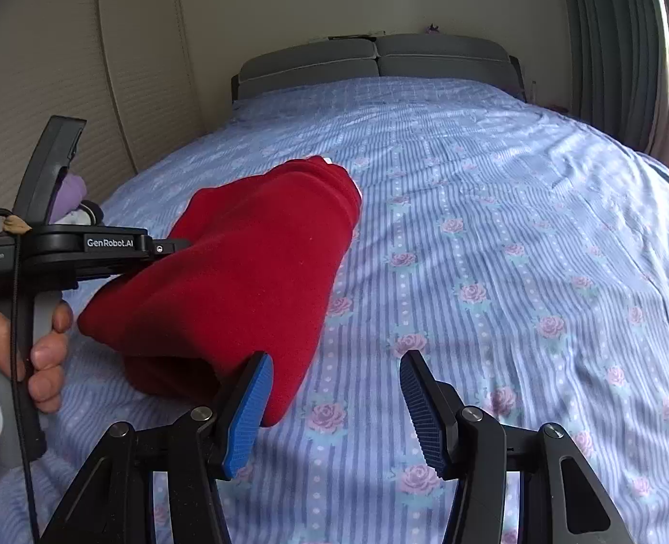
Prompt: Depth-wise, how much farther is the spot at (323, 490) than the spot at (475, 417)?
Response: 5.3 cm

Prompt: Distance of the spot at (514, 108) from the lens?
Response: 91.4 cm

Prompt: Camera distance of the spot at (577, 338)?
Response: 15.3 cm

